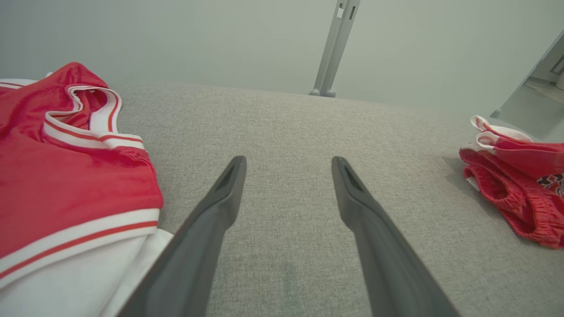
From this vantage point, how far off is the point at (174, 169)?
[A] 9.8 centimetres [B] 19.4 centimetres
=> B
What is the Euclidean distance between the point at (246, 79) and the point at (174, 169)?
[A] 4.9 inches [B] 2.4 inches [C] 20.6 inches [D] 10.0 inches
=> C
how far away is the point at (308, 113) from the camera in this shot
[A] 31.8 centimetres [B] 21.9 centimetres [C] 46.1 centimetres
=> A
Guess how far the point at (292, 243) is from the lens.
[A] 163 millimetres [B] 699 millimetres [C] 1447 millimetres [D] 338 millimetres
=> A
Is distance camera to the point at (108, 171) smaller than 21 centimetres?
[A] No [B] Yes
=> B
